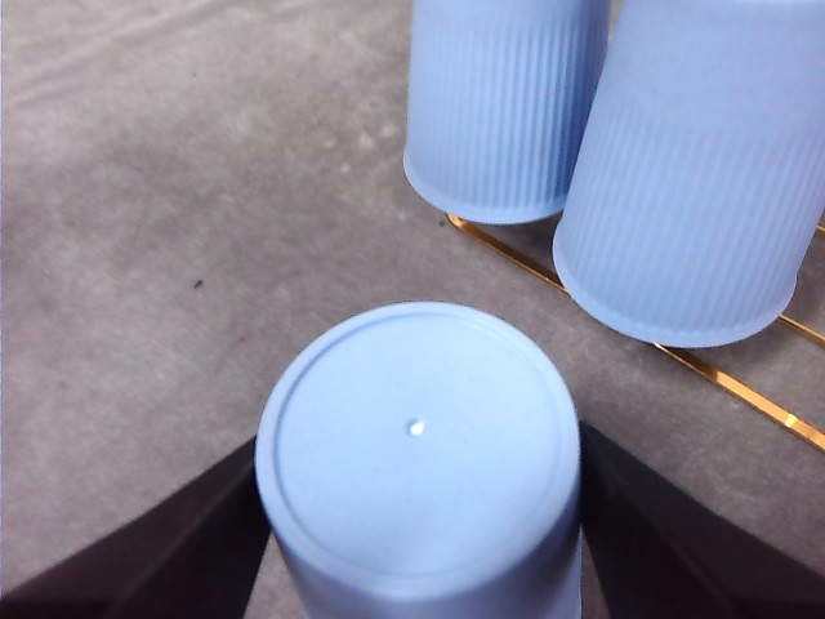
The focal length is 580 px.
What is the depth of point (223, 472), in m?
0.100
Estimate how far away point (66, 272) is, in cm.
29.4
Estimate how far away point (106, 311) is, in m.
0.277
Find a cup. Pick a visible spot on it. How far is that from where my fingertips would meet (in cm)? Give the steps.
Where the fingertips would meet: pixel (427, 447), depth: about 12.3 cm
Cup: pixel (420, 445), depth: about 9.5 cm
Ahead = object depth - fingertip depth = 9.5 - 12.3 = -2.8 cm
Right of the fingertips: about -0.1 cm
Down from the fingertips: about -0.7 cm
Straight-line distance = sqrt(ahead^2 + right^2 + down^2) = sqrt((-2.8)^2 + (-0.1)^2 + (-0.7)^2) = 2.9 cm
